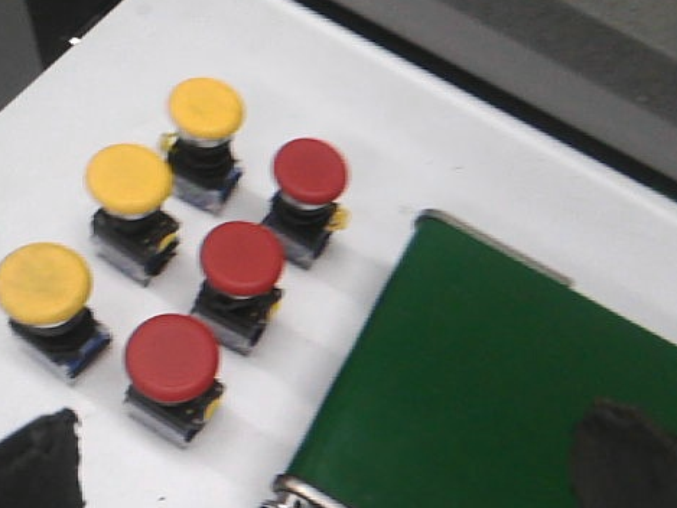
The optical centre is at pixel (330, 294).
camera frame is x right, y down, z forward. where is the red button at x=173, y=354, in millimetres?
Answer:
[-64, 25, 288]
Find the yellow-capped btn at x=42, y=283 in the camera frame (x right, y down, z forward) and report its coordinates in millimetres.
Answer:
[-118, -4, 291]
